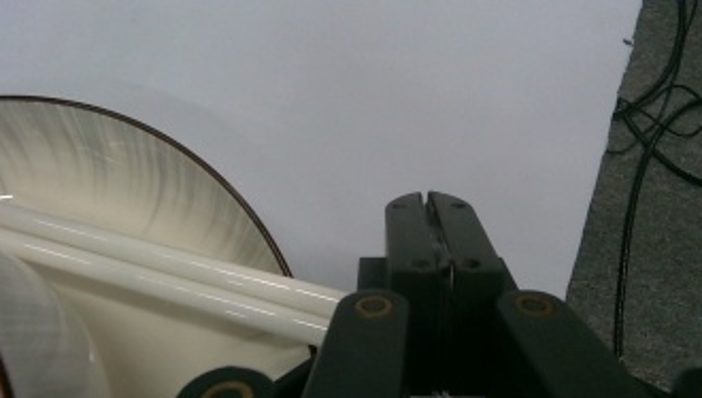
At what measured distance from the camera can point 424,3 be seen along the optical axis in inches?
6.82

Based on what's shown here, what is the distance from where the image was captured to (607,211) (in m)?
0.803

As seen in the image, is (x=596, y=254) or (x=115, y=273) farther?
(x=596, y=254)

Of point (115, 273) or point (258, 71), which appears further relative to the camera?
point (258, 71)

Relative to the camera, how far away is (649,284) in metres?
0.768

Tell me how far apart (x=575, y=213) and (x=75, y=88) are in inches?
7.10

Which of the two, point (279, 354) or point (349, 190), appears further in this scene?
point (349, 190)

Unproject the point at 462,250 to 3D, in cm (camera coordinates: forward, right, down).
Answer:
(8.3, 2.0, 0.9)

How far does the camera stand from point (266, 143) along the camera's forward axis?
0.534 ft

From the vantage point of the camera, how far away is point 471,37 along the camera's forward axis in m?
0.169

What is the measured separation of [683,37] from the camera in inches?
34.54

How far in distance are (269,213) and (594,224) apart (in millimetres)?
795

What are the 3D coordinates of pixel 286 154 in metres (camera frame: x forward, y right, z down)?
(0.162, -0.022, -0.015)

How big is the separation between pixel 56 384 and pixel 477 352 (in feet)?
0.245

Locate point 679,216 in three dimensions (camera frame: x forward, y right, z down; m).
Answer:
(0.793, 0.598, 0.031)

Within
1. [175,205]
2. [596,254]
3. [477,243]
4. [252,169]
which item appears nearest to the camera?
[477,243]

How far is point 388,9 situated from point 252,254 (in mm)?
105

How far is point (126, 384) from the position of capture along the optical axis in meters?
0.140

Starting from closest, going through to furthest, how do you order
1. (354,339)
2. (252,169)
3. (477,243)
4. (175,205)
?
1. (354,339)
2. (477,243)
3. (175,205)
4. (252,169)

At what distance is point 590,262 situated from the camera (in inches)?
30.87

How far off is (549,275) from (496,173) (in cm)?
3.8

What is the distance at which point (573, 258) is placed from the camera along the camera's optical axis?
0.148 metres

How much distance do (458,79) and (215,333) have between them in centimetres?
11.7
